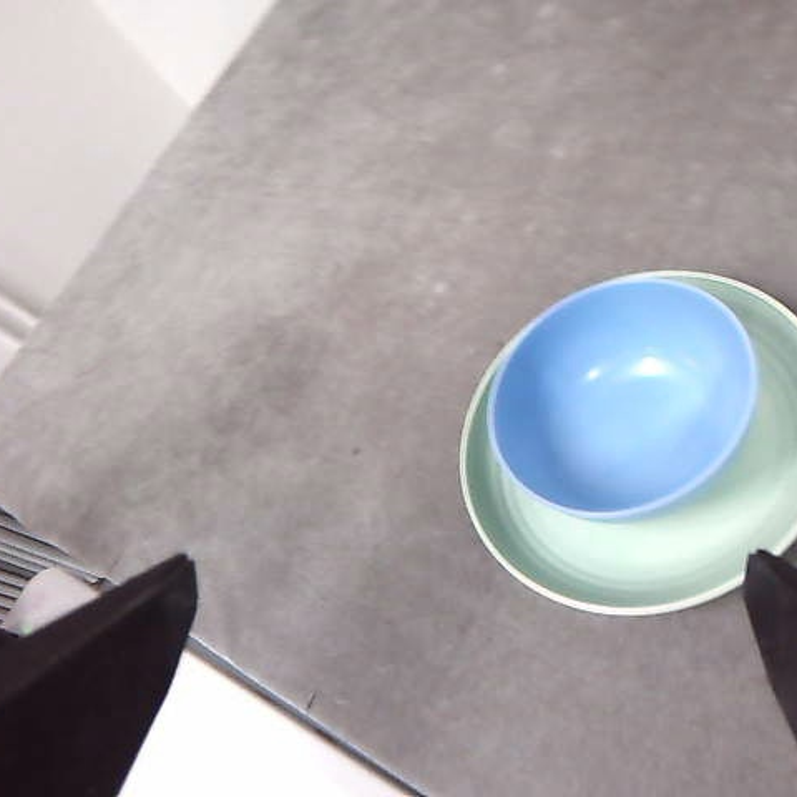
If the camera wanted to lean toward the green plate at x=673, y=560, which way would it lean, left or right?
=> Right.
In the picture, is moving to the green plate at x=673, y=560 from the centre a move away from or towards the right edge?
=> Towards.
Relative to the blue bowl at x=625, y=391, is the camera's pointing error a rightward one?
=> No.
